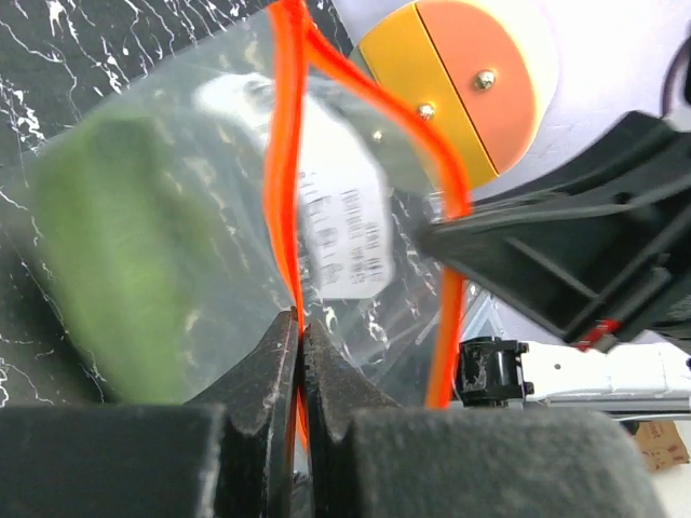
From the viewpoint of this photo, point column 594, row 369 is 529 mm away.
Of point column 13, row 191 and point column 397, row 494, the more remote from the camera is point column 13, row 191.
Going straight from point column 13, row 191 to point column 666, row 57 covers 725 mm.
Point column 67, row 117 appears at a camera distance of 376 mm.
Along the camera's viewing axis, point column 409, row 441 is 33 mm out.
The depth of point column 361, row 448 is 32 mm.
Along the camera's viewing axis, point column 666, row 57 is 603 mm out.
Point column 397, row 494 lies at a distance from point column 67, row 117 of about 442 mm.
